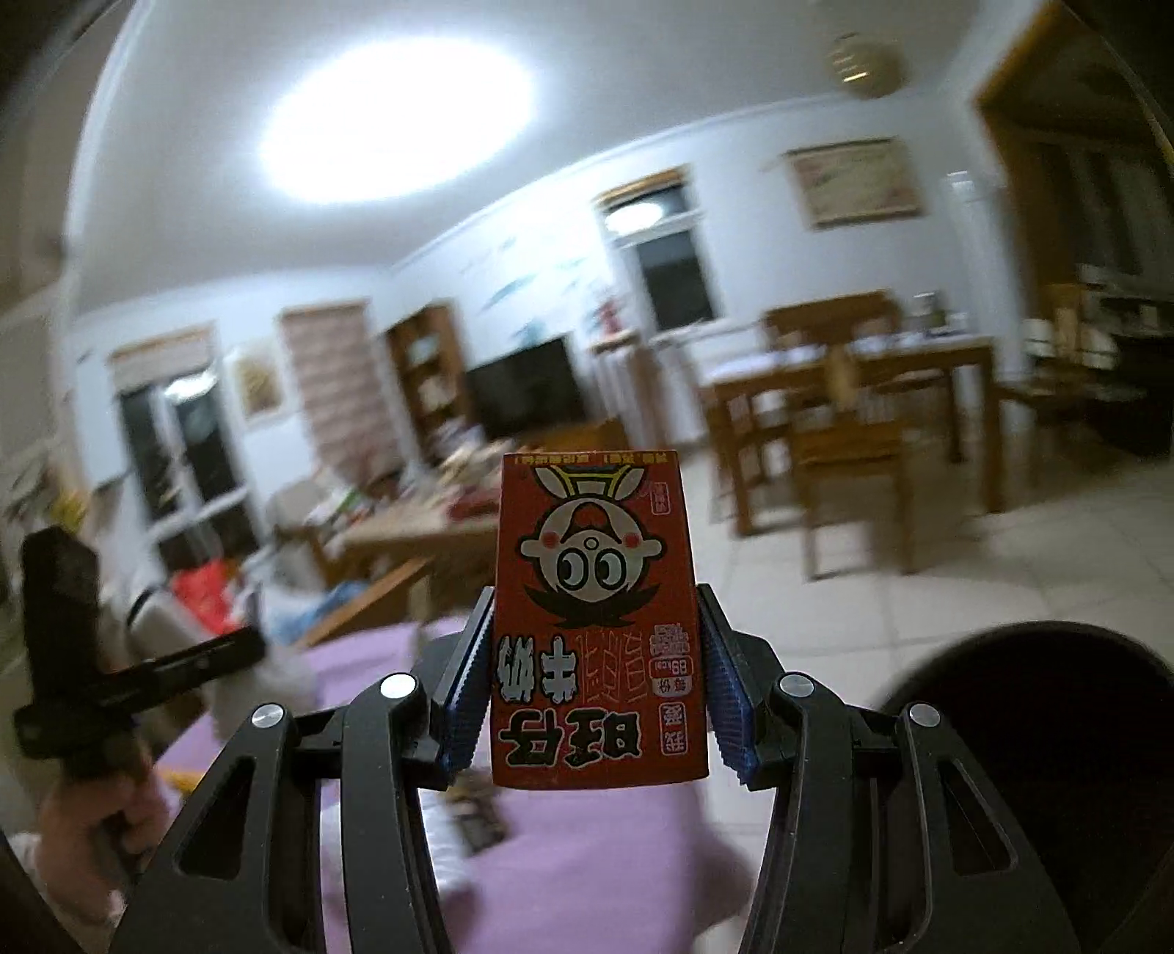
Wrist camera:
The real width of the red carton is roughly 4.5 centimeters.
